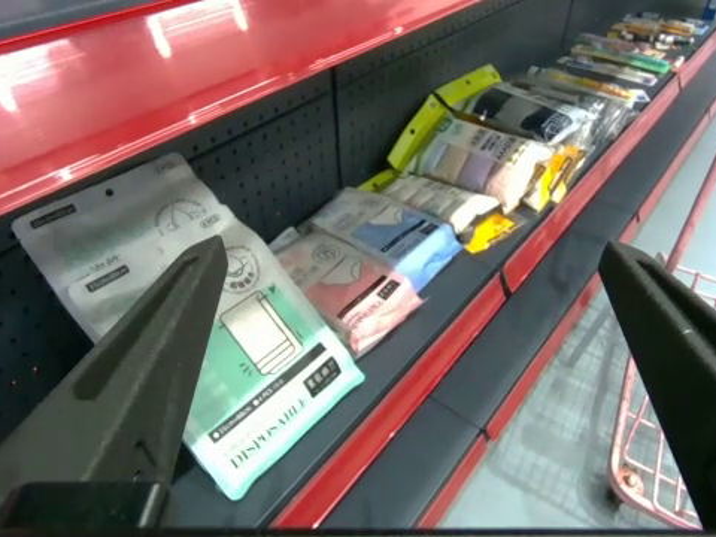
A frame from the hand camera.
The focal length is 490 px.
Give the depth of the pouches at pixel x=225, y=351 relative to the camera. Report lengths in millimeters. Write missing for anything that's not in the picture.
around 469 millimetres
How far do you reckon the spot at x=296, y=364 is from the spot at x=469, y=269 (millimeters)?
around 288 millimetres
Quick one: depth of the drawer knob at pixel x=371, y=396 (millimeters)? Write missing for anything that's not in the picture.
missing
Locate a can and estimate the distance from the camera (millimeters). Write missing for anything that's not in the picture.
missing
Estimate depth: the spot at x=257, y=169. Report lengths in millimeters.
around 670 millimetres
